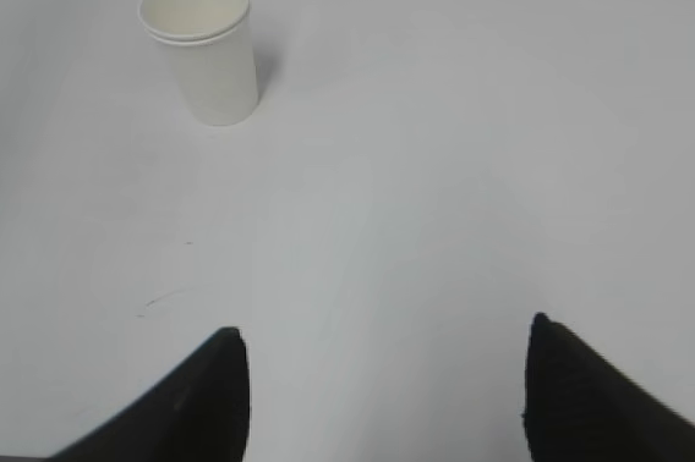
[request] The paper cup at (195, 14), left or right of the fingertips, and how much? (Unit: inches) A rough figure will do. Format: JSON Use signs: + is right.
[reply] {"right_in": -5}
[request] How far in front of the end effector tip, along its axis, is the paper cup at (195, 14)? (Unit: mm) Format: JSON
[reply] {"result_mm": 369}
